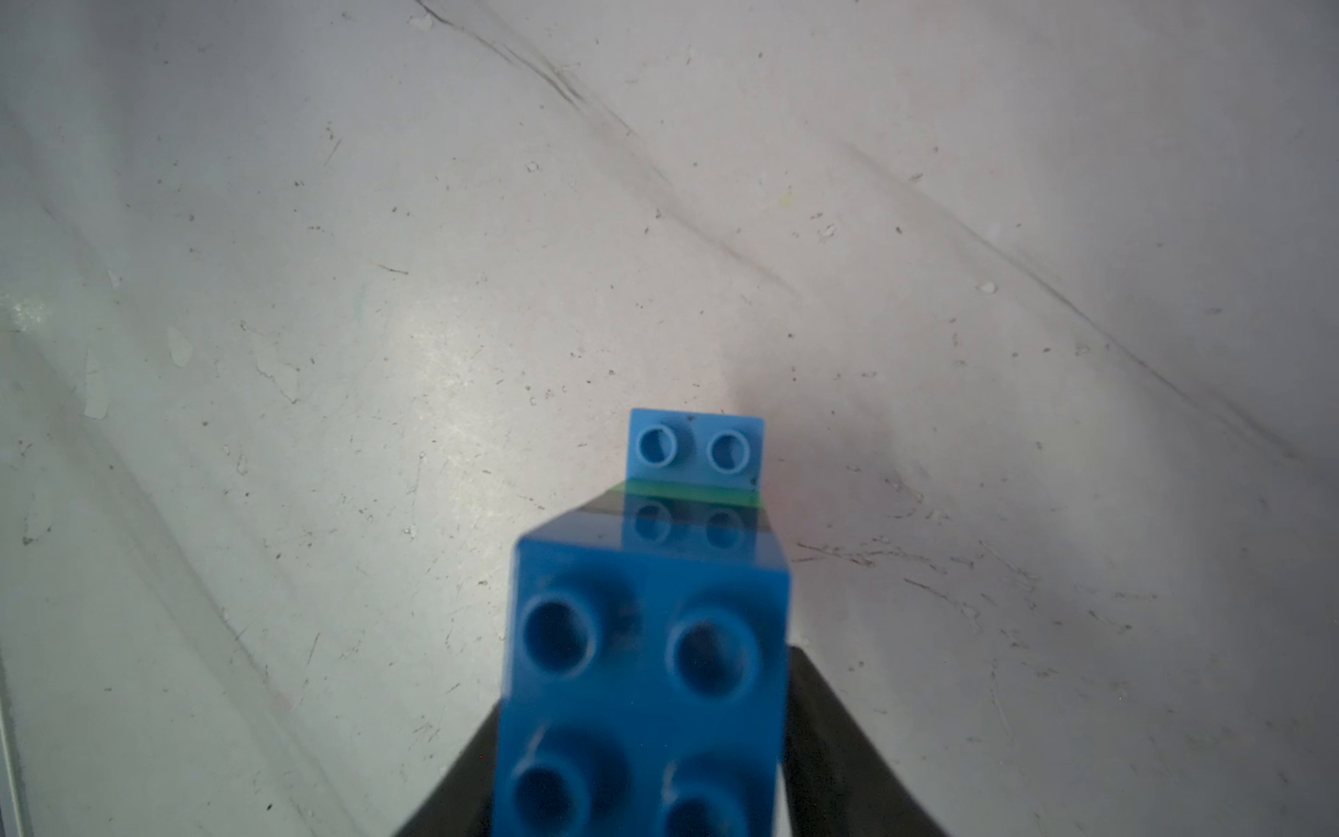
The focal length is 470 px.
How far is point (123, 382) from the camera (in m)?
0.204
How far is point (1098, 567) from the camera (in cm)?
14.7
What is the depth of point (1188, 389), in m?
0.145
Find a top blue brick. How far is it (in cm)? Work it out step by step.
Location: (690, 448)
Edges: (628, 444), (762, 455)
Apparent span = √((762 − 628)² + (455 − 444)²) = 134 px
Actual span ≈ 3.1 cm
Depth = focal length × actual span / apparent span = 470 × 3.1 / 134 = 10.9 cm
